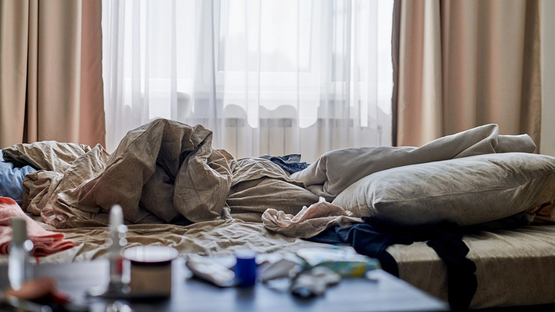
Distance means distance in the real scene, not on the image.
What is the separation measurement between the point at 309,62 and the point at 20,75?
1608mm

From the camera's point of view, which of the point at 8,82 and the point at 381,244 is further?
the point at 8,82

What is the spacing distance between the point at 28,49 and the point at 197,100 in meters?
0.95

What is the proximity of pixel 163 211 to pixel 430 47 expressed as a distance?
2.20 meters

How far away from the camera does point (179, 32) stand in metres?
2.88

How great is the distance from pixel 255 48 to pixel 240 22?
0.17 metres

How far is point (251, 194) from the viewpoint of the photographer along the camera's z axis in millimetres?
1667

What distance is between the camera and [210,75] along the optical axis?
2.88 m

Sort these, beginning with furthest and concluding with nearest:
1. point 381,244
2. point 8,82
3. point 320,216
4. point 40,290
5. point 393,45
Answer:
point 393,45 → point 8,82 → point 320,216 → point 381,244 → point 40,290

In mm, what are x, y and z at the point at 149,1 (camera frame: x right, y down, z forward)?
(-728, -873, 2812)

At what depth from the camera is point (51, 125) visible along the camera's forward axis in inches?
107

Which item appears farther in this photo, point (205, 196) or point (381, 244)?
point (205, 196)

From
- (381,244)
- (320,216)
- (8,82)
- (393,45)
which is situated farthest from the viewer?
(393,45)

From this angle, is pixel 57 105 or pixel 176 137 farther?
pixel 57 105

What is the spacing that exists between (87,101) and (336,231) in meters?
2.01

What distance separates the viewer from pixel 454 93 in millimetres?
3162

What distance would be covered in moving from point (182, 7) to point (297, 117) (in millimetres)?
918

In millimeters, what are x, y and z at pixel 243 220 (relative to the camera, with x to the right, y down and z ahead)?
(-105, 200, 1541)

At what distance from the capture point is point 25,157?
1.92 m

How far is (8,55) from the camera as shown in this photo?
2.65 m

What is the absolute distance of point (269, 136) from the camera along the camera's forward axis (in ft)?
9.88

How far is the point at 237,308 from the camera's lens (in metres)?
0.68

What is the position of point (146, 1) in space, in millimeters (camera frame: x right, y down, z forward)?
(-750, -884, 2836)
